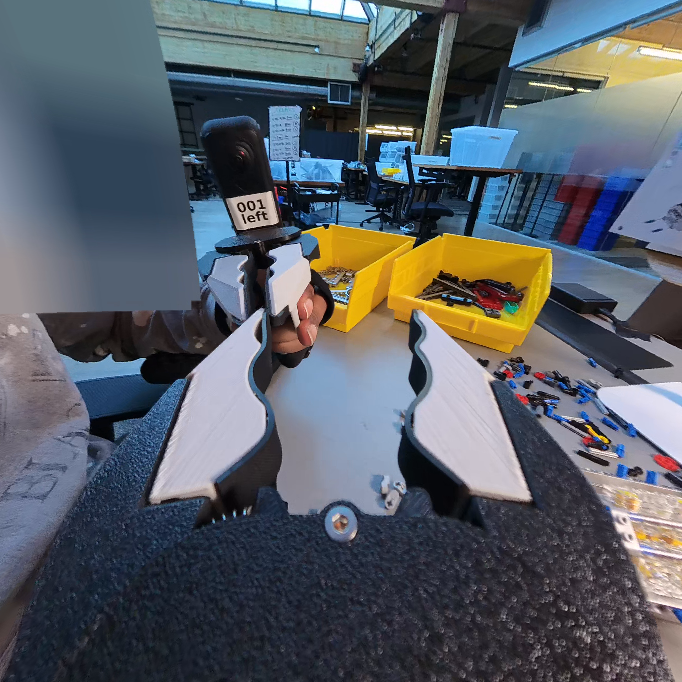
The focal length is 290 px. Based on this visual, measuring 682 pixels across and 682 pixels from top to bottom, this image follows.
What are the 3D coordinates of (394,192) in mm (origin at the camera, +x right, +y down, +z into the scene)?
(857, -2400, 4619)

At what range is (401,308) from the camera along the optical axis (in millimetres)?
470

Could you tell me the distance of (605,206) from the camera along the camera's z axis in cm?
395.7

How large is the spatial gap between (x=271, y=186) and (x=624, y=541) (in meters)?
0.33

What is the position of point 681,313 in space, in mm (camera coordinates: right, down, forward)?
(2112, -171, 1773)

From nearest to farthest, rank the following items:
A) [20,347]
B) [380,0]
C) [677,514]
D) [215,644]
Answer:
[215,644], [677,514], [20,347], [380,0]

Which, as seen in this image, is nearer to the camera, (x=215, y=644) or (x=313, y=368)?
(x=215, y=644)

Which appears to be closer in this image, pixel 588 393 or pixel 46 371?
pixel 46 371

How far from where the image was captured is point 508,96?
498.2 centimetres

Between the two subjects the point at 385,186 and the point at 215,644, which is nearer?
the point at 215,644

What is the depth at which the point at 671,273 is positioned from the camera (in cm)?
29.4

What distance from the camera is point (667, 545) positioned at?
6.18 inches

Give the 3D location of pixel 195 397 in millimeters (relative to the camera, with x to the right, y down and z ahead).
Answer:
(-42, 17, 84)

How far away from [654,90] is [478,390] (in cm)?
526.9

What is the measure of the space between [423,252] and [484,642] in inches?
22.61

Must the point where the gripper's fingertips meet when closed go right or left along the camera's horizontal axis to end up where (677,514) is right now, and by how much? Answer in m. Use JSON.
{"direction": "right", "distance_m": 0.193}

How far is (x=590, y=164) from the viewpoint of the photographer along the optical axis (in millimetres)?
3819

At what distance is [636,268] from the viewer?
3.52 meters

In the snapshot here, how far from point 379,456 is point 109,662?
248 mm

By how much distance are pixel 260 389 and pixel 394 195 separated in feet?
16.51

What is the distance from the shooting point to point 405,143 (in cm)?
497.3

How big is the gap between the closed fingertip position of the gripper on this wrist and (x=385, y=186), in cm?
492.4

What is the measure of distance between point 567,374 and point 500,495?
1.400 ft

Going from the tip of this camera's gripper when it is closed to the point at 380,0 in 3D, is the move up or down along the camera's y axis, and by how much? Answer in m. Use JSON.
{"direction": "up", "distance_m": 4.609}

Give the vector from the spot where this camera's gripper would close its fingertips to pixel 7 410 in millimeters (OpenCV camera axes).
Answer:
(-221, 61, 37)

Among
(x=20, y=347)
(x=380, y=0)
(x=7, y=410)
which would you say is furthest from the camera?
(x=380, y=0)

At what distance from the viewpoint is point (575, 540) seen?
0.175 ft
